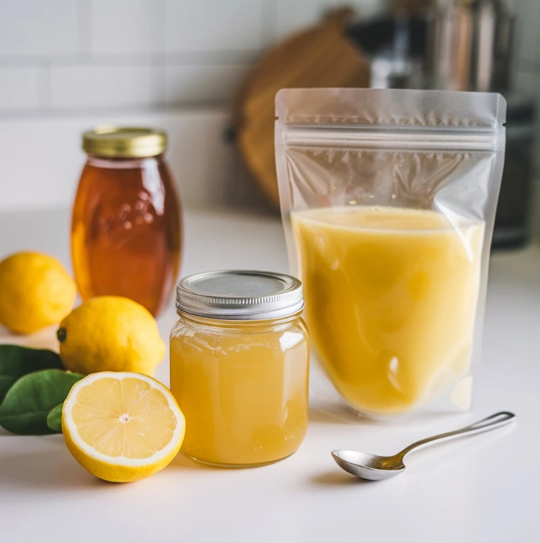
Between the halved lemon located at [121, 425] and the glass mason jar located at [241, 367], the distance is 2.8 inches.
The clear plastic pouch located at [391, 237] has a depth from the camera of 27.2 inches.
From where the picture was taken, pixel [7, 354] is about 29.5 inches away.
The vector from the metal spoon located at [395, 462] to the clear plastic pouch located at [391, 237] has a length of 5.0 inches.
